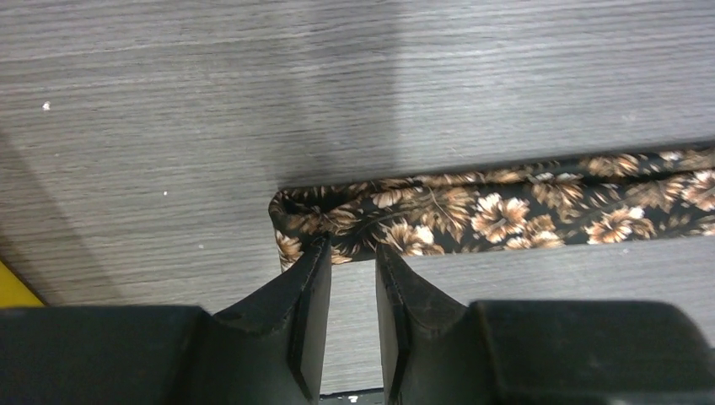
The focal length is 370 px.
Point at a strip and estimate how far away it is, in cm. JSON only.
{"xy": [609, 198], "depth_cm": 15.2}
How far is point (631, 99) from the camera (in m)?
0.138
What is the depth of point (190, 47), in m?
0.112
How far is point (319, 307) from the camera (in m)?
0.102
